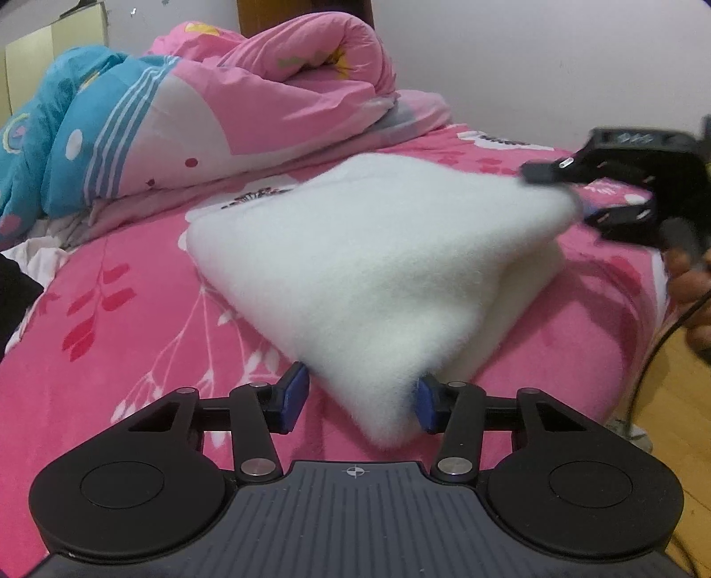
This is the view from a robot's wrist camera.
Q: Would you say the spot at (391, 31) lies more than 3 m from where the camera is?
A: nope
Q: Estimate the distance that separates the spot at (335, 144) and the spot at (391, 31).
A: around 1.660 m
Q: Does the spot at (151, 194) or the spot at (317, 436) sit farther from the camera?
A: the spot at (151, 194)
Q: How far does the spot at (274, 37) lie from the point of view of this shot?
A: around 0.485 m
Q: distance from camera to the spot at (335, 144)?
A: around 0.590 m
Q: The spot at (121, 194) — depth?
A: around 0.477 m
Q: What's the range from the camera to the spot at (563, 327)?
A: around 0.199 m
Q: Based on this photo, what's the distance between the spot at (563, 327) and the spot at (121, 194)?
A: around 0.668 m
